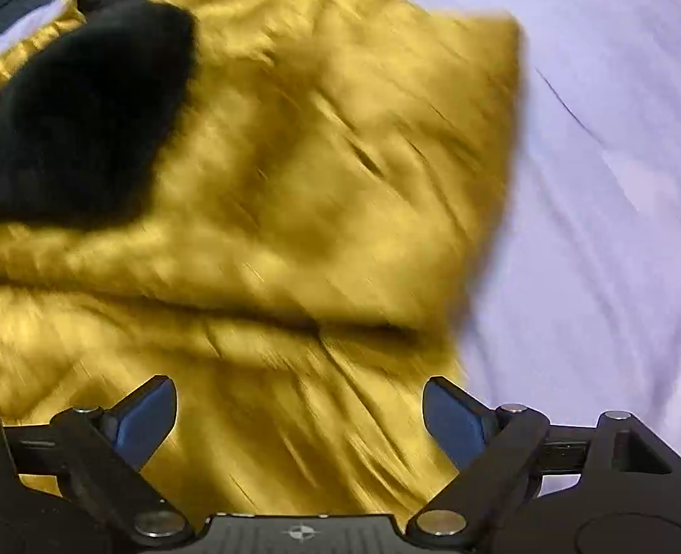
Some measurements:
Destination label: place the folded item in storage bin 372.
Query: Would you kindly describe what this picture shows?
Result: A two-fingered gripper is positioned over a shiny, gold-coloured piece of fabric with a dark, fuzzy-looking part, lying on a pale lavender cloth.
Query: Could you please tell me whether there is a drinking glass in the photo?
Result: No, there isn't.
Query: What's the depth of point x=546, y=266 in this frame (inches)?
Result: 8.0
Query: Between point x=70, y=446 and point x=156, y=239, which is further from where the shot was taken?
Result: point x=156, y=239
Query: How much distance separates the camera from point x=535, y=278 (inches)?
Result: 8.0
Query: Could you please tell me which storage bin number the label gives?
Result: Bin 372.
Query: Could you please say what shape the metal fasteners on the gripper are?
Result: Round.
Query: Which has the larger depth value, the point at x=285, y=185 or point x=54, y=32?
Result: point x=54, y=32
